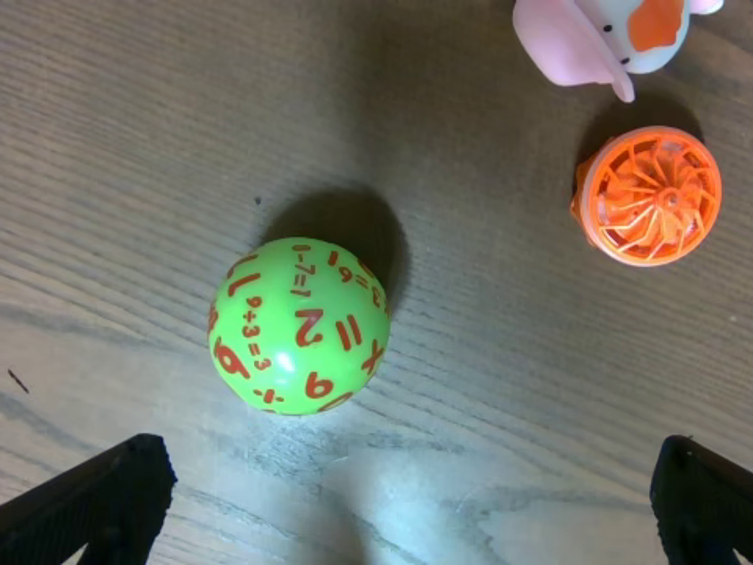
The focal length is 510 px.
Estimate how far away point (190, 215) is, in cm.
21.8
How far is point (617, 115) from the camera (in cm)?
20.5
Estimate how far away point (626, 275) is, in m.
0.220
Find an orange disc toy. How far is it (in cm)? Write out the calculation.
Pixel: (647, 198)
Opposite edges: (589, 236), (710, 155)
Size in pixels = √((710 − 589)² + (236 − 155)²) = 146 px
Physical size ≈ 5.1 cm
Distance = focal length × physical size / size in pixels = 510 × 5.1 / 146 = 17.8 cm
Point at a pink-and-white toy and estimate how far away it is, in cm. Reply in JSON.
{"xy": [595, 40], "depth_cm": 16.1}
